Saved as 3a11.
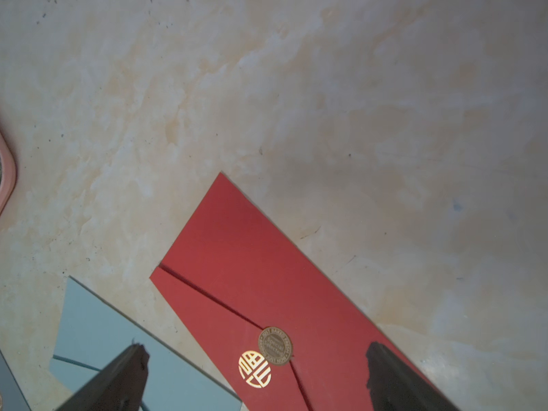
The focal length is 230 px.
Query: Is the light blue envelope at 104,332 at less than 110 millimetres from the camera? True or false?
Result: False
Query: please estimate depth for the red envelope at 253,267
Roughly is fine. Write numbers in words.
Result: One hundred sixty-four millimetres
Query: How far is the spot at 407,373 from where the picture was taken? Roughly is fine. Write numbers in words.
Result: Seventy-five millimetres
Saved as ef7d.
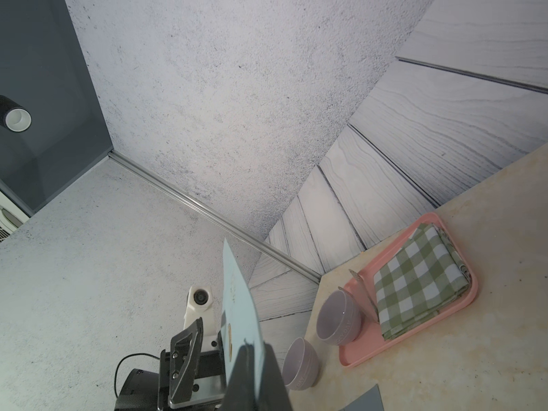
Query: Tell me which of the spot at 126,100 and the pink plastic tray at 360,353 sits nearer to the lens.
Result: The pink plastic tray at 360,353
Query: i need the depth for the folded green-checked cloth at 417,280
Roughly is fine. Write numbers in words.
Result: Four hundred eighteen millimetres
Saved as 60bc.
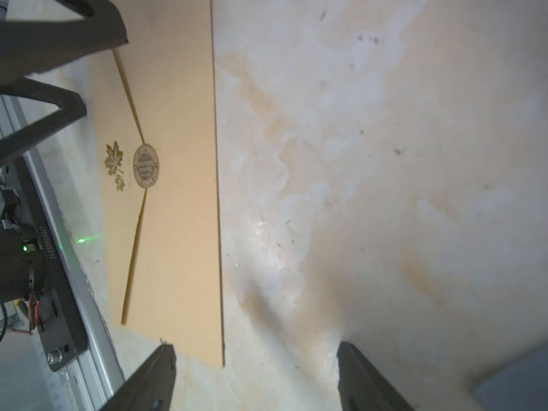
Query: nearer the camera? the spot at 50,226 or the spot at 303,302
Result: The spot at 303,302
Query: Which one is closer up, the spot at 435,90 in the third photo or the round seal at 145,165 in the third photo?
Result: The spot at 435,90 in the third photo
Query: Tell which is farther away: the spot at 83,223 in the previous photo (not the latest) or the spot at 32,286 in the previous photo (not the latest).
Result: The spot at 83,223 in the previous photo (not the latest)
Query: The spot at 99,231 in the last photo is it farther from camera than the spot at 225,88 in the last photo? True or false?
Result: True
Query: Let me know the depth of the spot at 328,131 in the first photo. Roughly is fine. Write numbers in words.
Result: One hundred fifty-two millimetres
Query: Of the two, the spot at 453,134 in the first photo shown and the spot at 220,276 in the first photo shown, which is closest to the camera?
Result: The spot at 453,134 in the first photo shown
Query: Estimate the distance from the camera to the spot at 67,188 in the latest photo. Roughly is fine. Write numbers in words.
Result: One hundred eighty-six millimetres
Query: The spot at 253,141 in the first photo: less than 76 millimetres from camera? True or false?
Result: False
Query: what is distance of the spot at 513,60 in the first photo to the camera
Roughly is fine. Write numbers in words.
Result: One hundred twenty-eight millimetres
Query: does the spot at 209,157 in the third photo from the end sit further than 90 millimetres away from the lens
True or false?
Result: True
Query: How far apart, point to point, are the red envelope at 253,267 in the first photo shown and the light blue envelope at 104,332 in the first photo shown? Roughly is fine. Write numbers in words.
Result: One hundred seventy-four millimetres
